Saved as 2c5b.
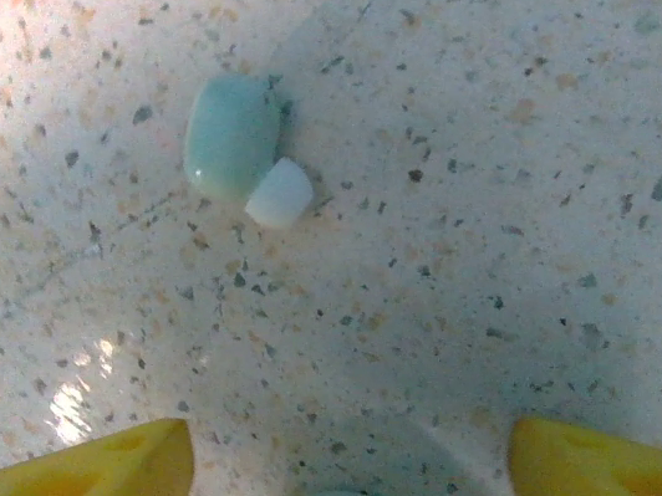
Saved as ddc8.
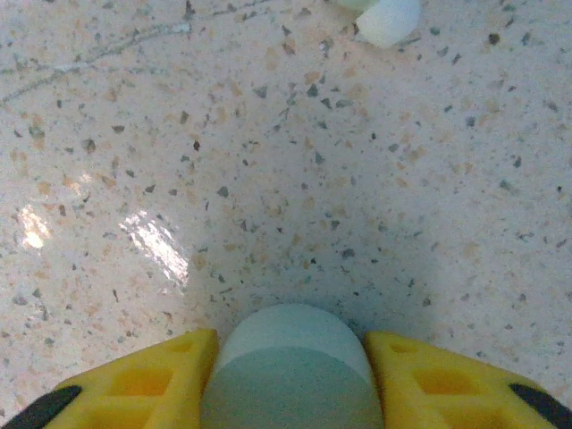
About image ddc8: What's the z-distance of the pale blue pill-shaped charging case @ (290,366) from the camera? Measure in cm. 7 centimetres
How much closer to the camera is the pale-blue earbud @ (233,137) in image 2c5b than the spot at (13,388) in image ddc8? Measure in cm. 3 centimetres
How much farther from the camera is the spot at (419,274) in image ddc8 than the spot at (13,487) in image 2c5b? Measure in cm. 2 centimetres
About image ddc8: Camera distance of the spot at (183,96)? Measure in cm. 8 centimetres
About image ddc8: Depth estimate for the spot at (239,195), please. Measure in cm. 9 centimetres
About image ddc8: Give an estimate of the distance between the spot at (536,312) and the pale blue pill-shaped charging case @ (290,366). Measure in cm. 7 centimetres
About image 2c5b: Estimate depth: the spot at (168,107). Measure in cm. 10 centimetres
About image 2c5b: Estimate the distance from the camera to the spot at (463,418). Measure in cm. 9 centimetres
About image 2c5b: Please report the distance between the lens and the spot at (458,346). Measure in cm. 9 centimetres
